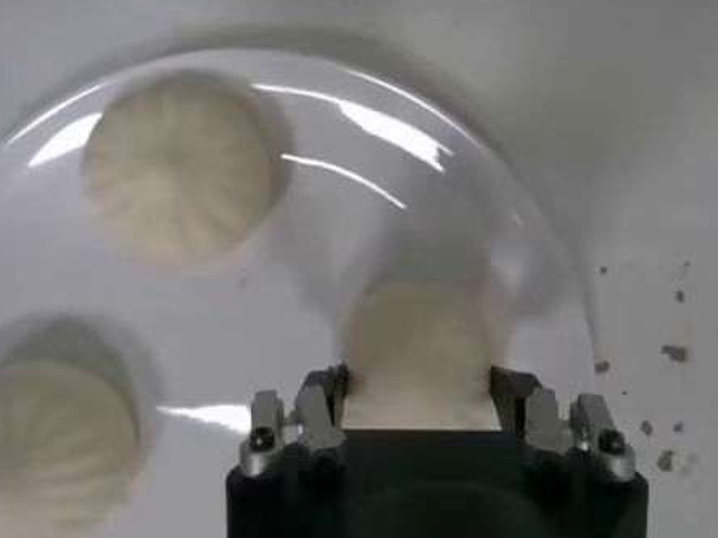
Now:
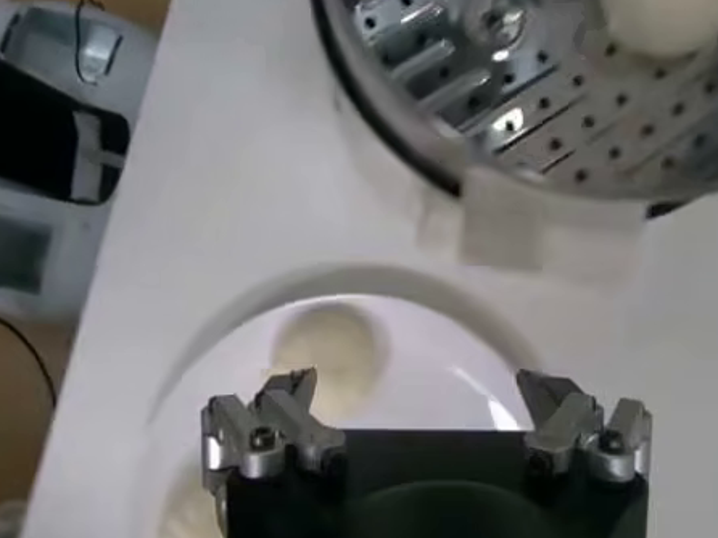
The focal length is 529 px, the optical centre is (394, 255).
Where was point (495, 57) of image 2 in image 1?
out of view
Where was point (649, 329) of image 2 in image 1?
[680, 103]
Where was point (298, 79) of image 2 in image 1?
out of view
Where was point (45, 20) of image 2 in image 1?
out of view
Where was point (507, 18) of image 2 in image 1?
out of view
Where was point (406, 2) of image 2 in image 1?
out of view
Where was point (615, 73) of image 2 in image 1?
out of view
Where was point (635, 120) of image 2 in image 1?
out of view
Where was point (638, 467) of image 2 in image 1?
on the gripper
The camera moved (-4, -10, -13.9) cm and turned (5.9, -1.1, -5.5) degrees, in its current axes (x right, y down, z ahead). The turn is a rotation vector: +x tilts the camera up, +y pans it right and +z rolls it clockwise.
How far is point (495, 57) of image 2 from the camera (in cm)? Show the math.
Match in image 1: out of view, so can't triangulate
Depth: about 29.8 cm
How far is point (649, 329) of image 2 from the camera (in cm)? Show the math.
Match in image 1: (680, 103)
Lens distortion: small
Corrected for the turn = (680, 103) rotated by (-5.9, 1.1, 5.5) degrees = (698, 187)
Shift in y = 187 - 329 = -142 px
Pixels from centre = 187 - 255 = -68 px
Depth = (focal length * move down - pixels from centre * move ahead) / shift = (529 * (-10) - (-68) * (-13.9)) / (-142) = (-5290 - 945.2) / (-142) = -6235.2 / (-142) = 43.9 cm
